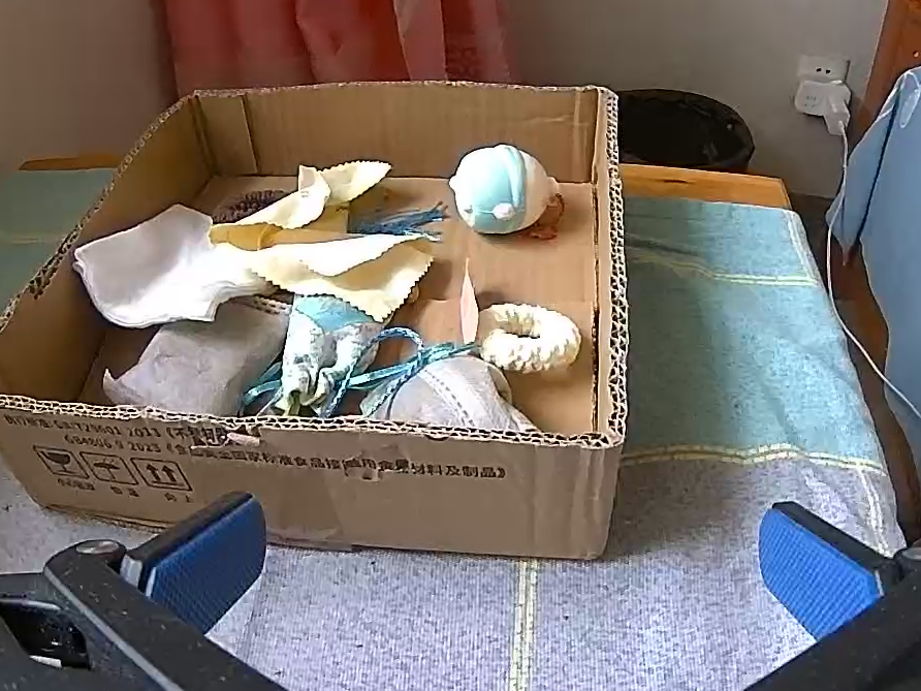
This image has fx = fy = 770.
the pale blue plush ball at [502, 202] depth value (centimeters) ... 38.7
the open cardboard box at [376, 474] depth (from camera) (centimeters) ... 25.3
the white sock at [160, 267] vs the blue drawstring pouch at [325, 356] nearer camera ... blue drawstring pouch
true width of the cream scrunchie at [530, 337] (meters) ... 0.045
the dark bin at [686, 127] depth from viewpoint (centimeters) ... 118.7
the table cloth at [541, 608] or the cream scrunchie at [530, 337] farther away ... cream scrunchie
